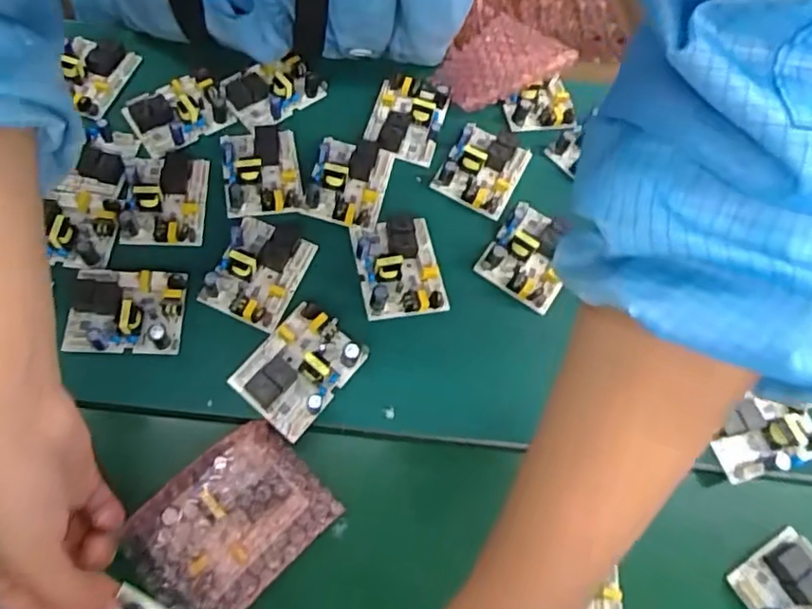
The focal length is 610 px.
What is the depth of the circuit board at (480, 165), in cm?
50.8
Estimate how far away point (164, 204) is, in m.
0.461
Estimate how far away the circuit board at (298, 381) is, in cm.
41.8
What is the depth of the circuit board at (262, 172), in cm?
48.9
